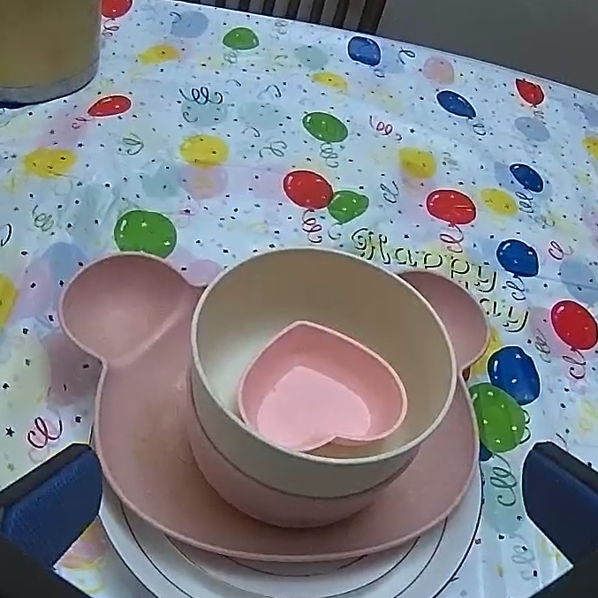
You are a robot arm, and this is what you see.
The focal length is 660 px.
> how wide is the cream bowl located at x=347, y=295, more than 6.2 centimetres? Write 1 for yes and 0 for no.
1
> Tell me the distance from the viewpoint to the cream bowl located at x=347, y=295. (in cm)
31.7 centimetres.
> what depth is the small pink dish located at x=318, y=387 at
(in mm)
313 millimetres.
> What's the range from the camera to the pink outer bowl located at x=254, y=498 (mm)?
276 millimetres.
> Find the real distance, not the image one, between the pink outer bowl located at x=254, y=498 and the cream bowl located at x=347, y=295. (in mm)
105 millimetres.
